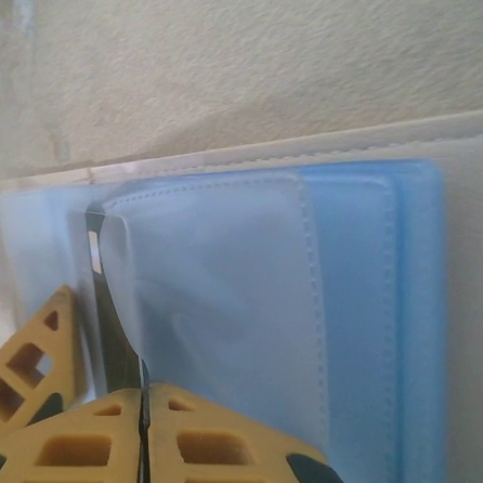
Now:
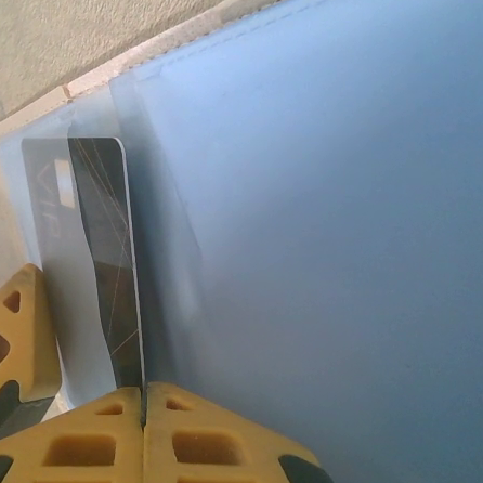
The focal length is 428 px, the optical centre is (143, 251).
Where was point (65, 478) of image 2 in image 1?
on the gripper
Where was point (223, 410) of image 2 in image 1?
on the gripper
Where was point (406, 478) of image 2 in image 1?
out of view
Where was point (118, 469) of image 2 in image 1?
on the gripper
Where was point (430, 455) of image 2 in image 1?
out of view
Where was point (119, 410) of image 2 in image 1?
on the gripper
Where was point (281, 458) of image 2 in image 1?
on the gripper
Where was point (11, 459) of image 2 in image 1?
on the gripper
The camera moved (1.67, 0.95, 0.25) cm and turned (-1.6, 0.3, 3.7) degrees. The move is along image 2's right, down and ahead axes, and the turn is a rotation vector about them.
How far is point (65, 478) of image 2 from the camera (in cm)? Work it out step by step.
In image 1: it moves with the camera, so can't triangulate
Depth by eye ≈ 5.9 cm
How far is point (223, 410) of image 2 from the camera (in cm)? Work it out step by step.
In image 1: it moves with the camera, so can't triangulate
Depth by eye ≈ 7.8 cm
